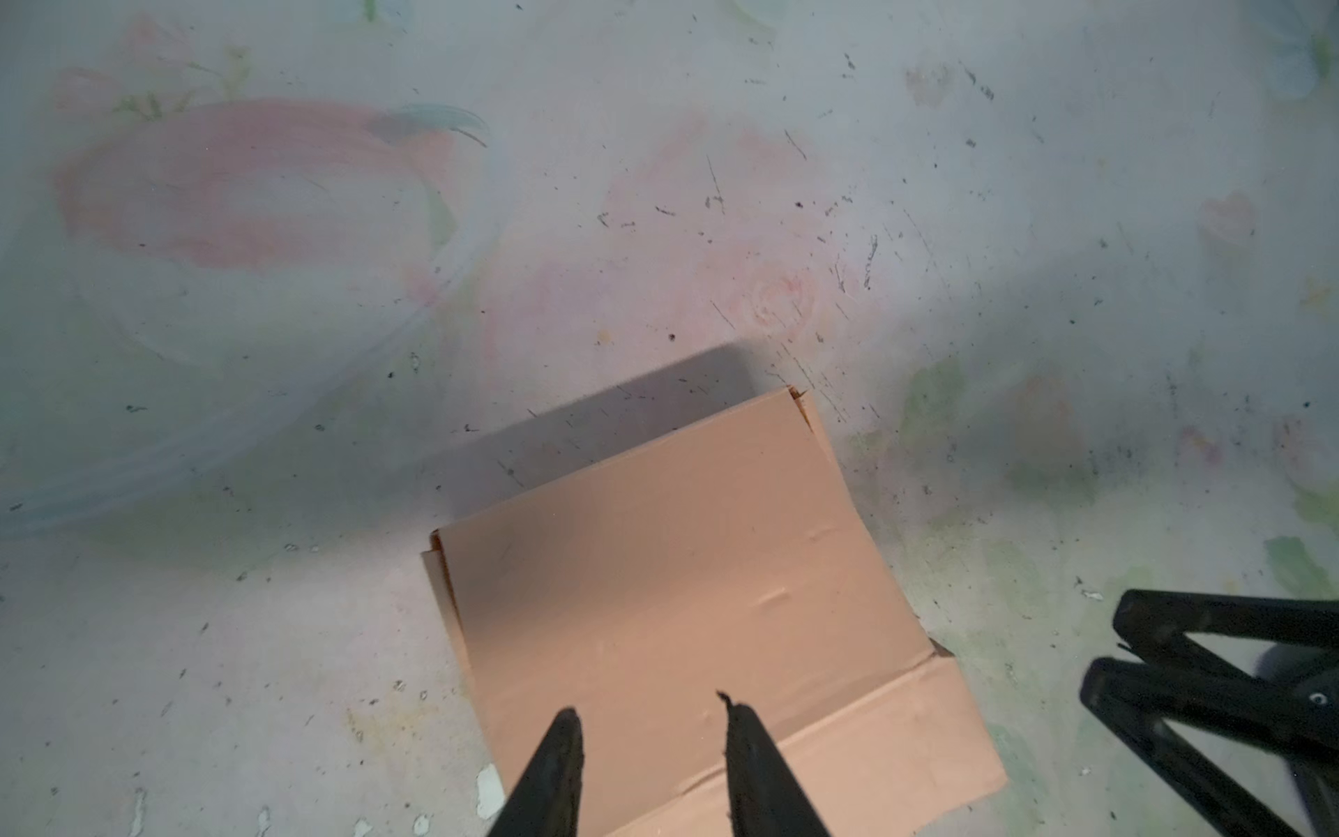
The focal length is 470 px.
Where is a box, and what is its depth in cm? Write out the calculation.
Location: (681, 573)
Endpoints: (493, 755), (898, 588)
Apparent span = sqrt((898 - 493)^2 + (755 - 588)^2) = 438 px
Real span: about 14.1 cm
Distance = focal length * real span / apparent span = 470 * 14.1 / 438 = 15.1 cm
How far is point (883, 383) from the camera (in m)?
0.236
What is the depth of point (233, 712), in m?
0.189
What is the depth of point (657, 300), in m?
0.226
